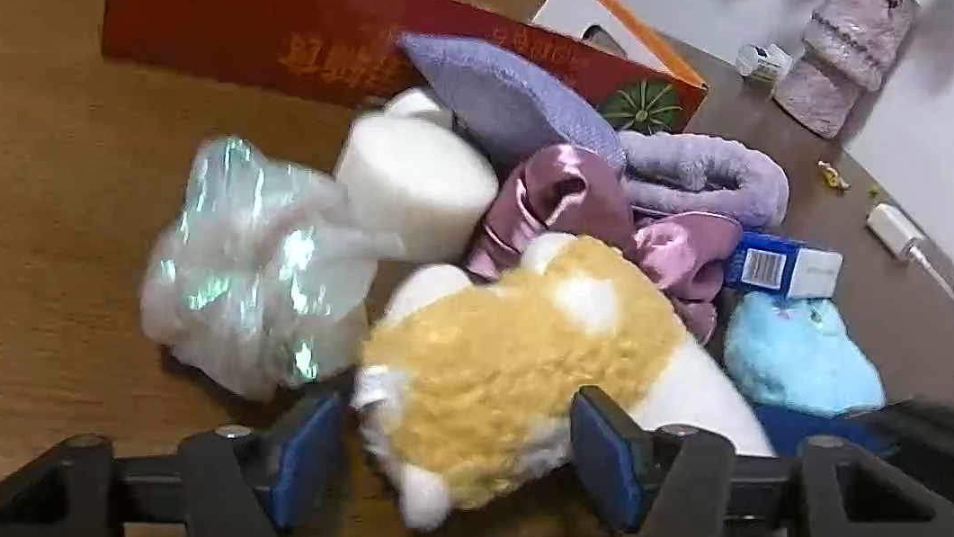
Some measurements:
If this photo were converted to a disparity image with closer points shown lighter, which would be lighter, the yellow-and-white plush toy or the white sponge?
The yellow-and-white plush toy
A list sorted from nearest to farthest from the camera puts the yellow-and-white plush toy before the white sponge. Is that order correct or wrong?
Correct
Would the test x < width / 2 evaluate to true for the crinkly plastic bag at pixel (257,266)?
Yes
